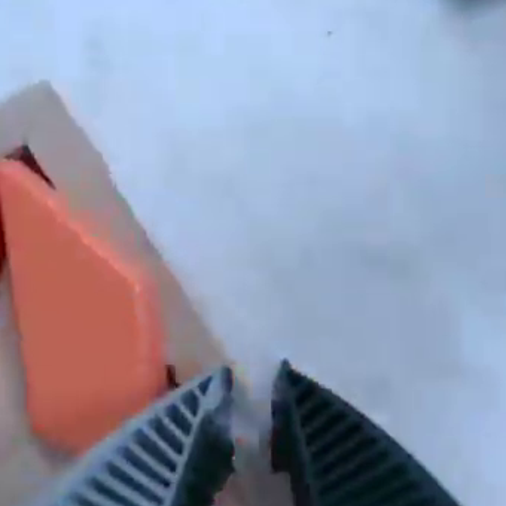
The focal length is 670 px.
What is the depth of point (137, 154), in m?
0.136
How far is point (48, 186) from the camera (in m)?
0.130
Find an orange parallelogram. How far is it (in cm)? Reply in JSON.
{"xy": [79, 322], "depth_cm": 12.6}
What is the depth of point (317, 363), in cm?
13.5
